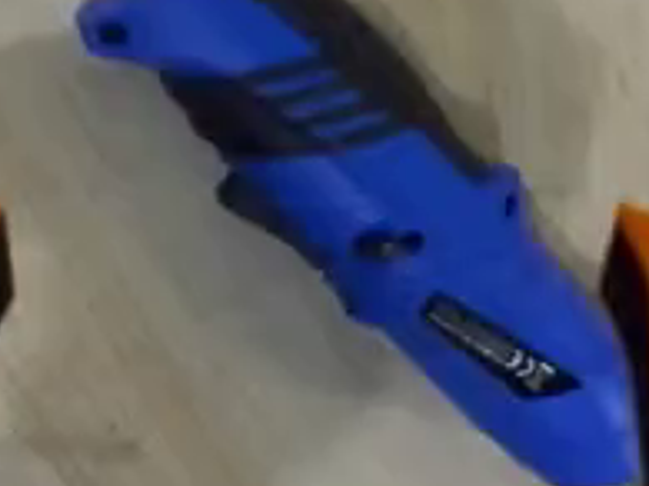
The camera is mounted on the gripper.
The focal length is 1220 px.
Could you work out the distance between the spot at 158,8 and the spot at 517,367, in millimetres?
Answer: Approximately 136 mm.
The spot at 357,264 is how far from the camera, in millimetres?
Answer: It's roughly 310 mm from the lens.
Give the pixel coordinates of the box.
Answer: I'd need a view that shows the box, and this one doesn't.
